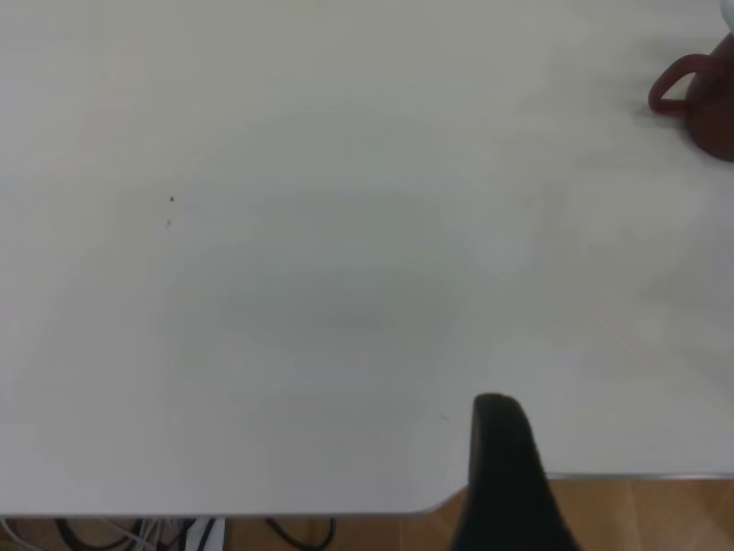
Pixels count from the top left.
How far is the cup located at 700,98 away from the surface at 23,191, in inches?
20.8 in
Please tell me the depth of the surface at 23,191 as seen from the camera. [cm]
55.0 cm
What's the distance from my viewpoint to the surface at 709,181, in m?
0.565 m
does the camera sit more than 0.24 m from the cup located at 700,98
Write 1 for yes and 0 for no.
1
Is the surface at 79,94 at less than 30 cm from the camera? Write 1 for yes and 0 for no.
0
